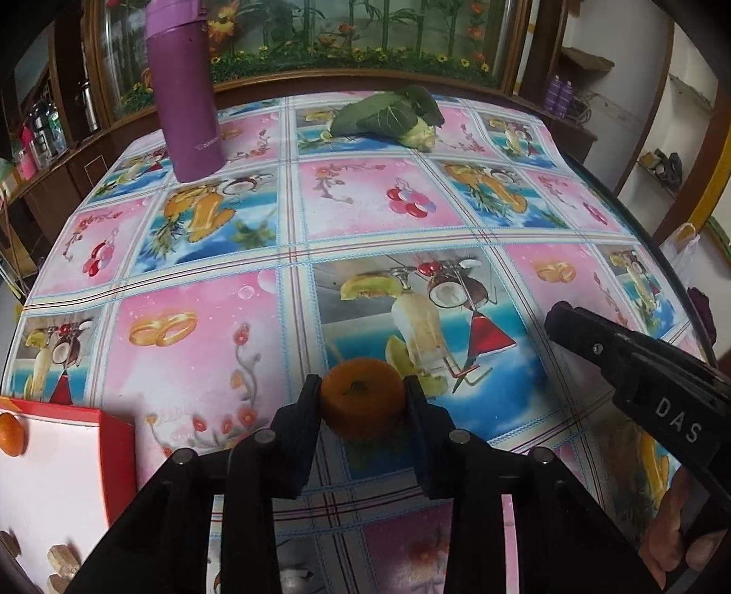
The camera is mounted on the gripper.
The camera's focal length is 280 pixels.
How far does the patterned tablecloth seen at [366, 205] sit from the leafy green vegetable seen at [389, 118]?
(A) 869 millimetres
(B) 486 millimetres
(C) 152 millimetres
(D) 272 millimetres
Answer: (C) 152 millimetres
Relative to the camera, is the spot at [281, 500] farther off than the leafy green vegetable seen at [389, 118]?
(A) No
(B) Yes
Answer: (A) No
Depth-wise, the spot at [207, 301] or the patterned tablecloth seen at [366, 205]: which comes first?
(A) the spot at [207, 301]
(B) the patterned tablecloth seen at [366, 205]
Answer: (A) the spot at [207, 301]
When you look at this picture and think about how far things are from the camera, which would you say is nearer, the spot at [186, 161] or the spot at [154, 306]?
(A) the spot at [154, 306]
(B) the spot at [186, 161]
Answer: (A) the spot at [154, 306]
What distance is the spot at [206, 96] from the camera at?
(A) 386 millimetres
(B) 196 millimetres
(C) 762 millimetres
(D) 1503 millimetres
Answer: (B) 196 millimetres
Depth of the spot at [271, 206] from the viewer?
(A) 927 millimetres
(B) 1911 millimetres
(C) 449 millimetres
(D) 218 millimetres
Answer: (D) 218 millimetres
Range to the spot at [438, 392]?
(A) 231 millimetres
(B) 135 millimetres
Answer: (B) 135 millimetres
